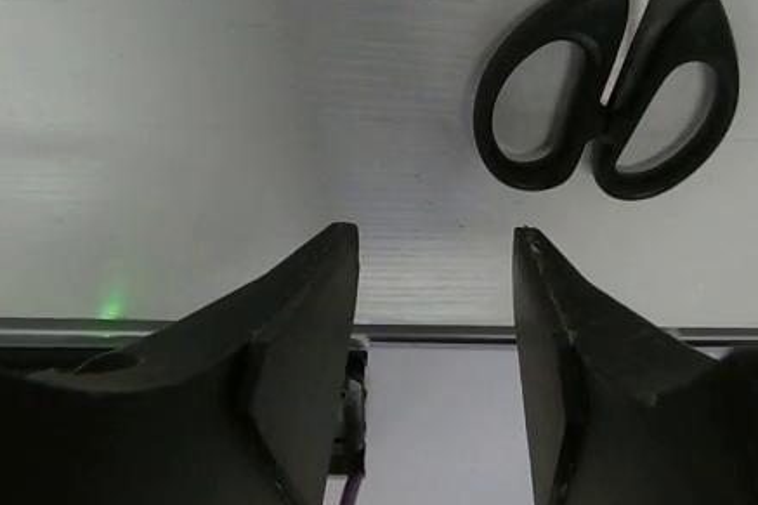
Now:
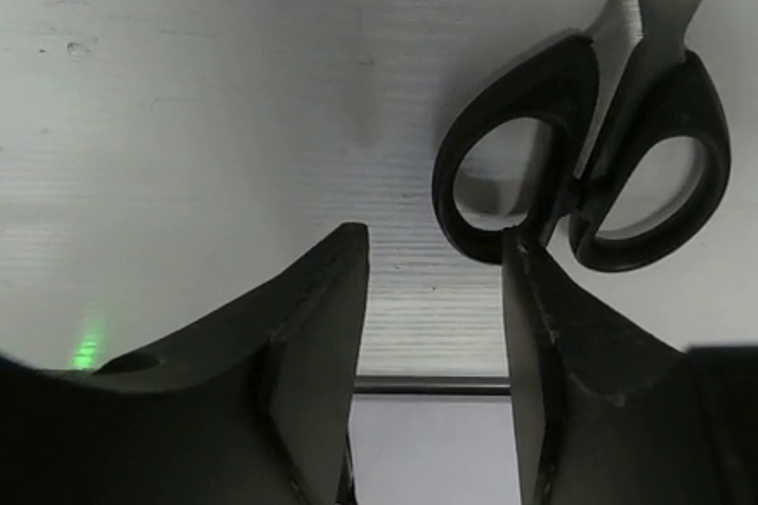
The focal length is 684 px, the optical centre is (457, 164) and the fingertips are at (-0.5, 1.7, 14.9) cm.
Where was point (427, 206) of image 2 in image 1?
[466, 136]
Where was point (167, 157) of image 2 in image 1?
[228, 86]
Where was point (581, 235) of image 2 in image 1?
[605, 161]
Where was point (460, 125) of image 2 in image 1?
[501, 54]
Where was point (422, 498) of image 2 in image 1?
[434, 462]
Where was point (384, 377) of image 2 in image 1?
[405, 326]
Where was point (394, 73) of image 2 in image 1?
[446, 2]
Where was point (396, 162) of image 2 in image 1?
[441, 90]
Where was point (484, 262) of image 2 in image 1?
[517, 191]
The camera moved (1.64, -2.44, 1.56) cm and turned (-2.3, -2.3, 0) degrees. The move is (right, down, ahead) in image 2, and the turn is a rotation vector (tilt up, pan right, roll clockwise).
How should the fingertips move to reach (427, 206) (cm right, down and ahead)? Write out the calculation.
In image 1: (466, 136)
Lens distortion: small
Corrected for the turn = (466, 136) rotated by (2.3, 2.3, 0) degrees = (494, 108)
Disparity in y = 108 - 206 = -98 px
Pixels from centre = 108 - 164 = -56 px
Depth = (focal length * move down - pixels from centre * move ahead) / disparity = (684 * (-2.44) - (-56) * 1.56) / (-98) = (-1668.96 - (-87.36)) / (-98) = -1581.6 / (-98) = 16.1 cm
Right of the camera = (x - centre x) * depth / focal length = (427 - 457) * 16.1 / 684 = -0.7 cm
Down from the camera = (y - centre y) * depth / focal length = (206 - 164) * 16.1 / 684 = 1.0 cm
Offset = (right, down, depth) - fingertips = (-0.7, 1.0, 16.1) - (-0.5, 1.7, 14.9) = (-0.2, -0.7, 1.2) cm
Between the fingers? maybe
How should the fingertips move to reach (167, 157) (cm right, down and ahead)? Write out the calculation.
In image 1: (228, 86)
Lens distortion: small
Corrected for the turn = (228, 86) rotated by (2.3, 2.3, 0) degrees = (257, 59)
Disparity in y = 59 - 157 = -98 px
Pixels from centre = 59 - 164 = -105 px
Depth = (focal length * move down - pixels from centre * move ahead) / disparity = (684 * (-2.44) - (-105) * 1.56) / (-98) = (-1668.96 - (-163.8)) / (-98) = -1505.16 / (-98) = 15.4 cm
Right of the camera = (x - centre x) * depth / focal length = (167 - 457) * 15.4 / 684 = -6.5 cm
Down from the camera = (y - centre y) * depth / focal length = (157 - 164) * 15.4 / 684 = -0.2 cm
Offset = (right, down, depth) - fingertips = (-6.5, -0.2, 15.4) - (-0.5, 1.7, 14.9) = (-6.0, -1.9, 0.5) cm
Between the fingers? no
